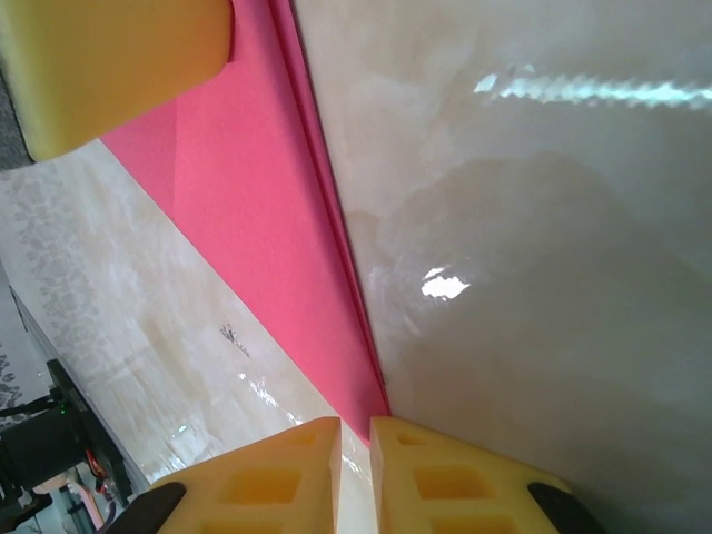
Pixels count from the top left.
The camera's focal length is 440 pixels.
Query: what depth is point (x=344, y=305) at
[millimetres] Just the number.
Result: 83
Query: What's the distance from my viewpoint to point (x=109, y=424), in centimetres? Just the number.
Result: 35.3
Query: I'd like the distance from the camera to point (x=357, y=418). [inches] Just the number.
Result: 3.7
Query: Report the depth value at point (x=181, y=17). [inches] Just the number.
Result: 2.5
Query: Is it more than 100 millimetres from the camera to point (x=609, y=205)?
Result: No
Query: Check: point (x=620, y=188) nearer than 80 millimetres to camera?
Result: Yes
